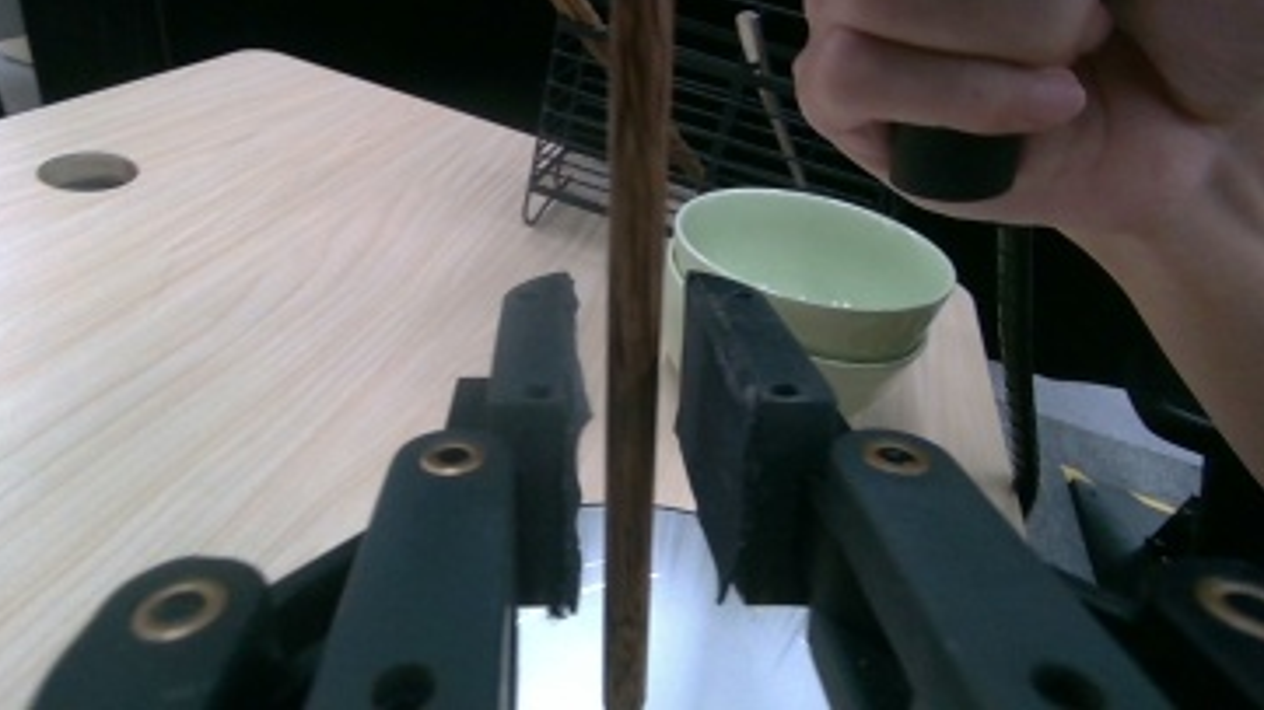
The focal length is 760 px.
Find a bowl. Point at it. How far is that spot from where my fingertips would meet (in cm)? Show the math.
Where the fingertips would meet: at (619, 339), depth: about 11.4 cm
Bowl: at (856, 278), depth: about 37.3 cm
Forward = object depth - fingertip depth = 37.3 - 11.4 = 25.9 cm
Right of the fingertips: about 13.9 cm
Down from the fingertips: about -1.3 cm
Distance = sqrt(forward^2 + right^2 + down^2) = sqrt(25.9^2 + 13.9^2 + (-1.3)^2) = 29.4 cm
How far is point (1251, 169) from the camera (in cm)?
16.2
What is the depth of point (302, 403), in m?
0.312
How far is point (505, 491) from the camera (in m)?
0.066
